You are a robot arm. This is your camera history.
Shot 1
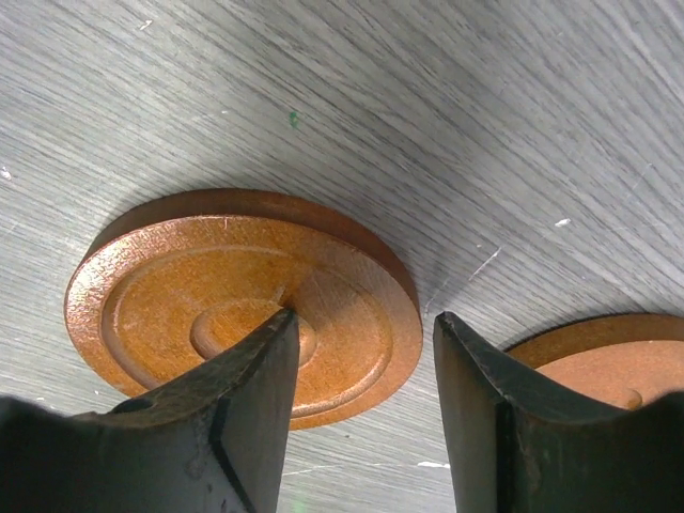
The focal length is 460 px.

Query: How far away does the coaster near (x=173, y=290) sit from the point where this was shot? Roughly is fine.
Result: 5 in
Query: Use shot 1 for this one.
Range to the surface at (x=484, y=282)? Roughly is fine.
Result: 6 in
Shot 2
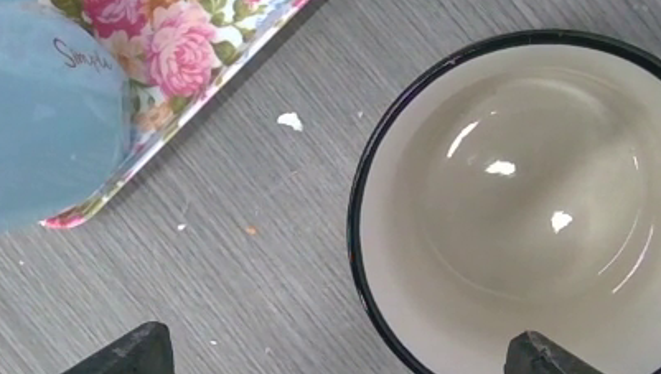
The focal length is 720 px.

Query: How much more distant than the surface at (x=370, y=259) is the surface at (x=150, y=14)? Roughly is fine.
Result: 4 in
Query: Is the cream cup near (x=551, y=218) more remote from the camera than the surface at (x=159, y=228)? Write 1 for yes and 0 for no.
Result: 0
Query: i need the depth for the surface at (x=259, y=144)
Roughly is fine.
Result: 11 in
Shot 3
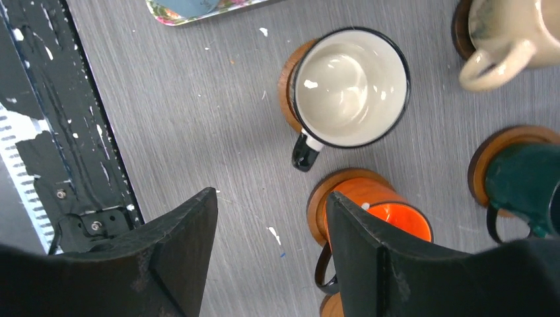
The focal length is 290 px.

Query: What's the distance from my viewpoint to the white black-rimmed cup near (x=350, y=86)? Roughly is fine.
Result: 11 in
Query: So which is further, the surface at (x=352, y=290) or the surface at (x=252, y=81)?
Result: The surface at (x=252, y=81)
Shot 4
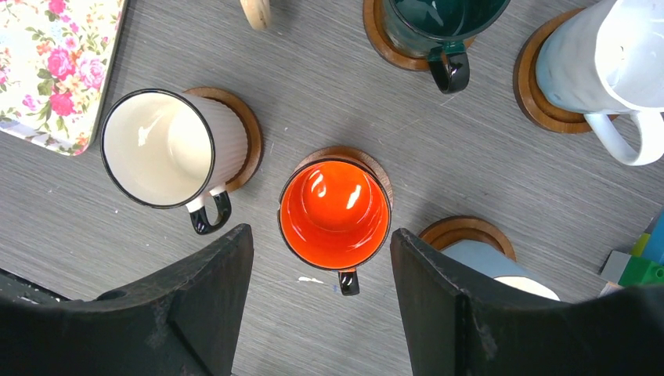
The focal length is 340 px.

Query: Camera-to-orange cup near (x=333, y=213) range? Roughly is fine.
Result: 13 in
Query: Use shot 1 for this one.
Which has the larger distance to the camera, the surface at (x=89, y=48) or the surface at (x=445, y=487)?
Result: The surface at (x=445, y=487)
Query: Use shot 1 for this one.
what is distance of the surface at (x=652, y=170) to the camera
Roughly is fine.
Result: 5 in
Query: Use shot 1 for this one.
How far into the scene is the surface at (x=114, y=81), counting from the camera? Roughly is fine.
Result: 4 in
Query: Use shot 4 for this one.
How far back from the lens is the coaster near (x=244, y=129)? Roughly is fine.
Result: 13 in
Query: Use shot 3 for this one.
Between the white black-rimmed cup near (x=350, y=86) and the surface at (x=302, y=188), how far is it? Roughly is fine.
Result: 5 in
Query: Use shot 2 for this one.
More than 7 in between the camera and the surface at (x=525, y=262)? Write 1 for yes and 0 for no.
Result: 1
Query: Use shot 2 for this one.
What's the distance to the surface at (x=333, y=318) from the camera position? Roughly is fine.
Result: 11 in
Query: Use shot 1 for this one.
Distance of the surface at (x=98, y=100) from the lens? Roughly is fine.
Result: 4 in
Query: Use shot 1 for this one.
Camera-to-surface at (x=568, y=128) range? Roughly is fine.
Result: 4 in
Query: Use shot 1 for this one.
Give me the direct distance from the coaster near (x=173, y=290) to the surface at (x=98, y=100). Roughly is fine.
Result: 2 in
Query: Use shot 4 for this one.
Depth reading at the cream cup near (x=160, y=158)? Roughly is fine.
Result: 11 in
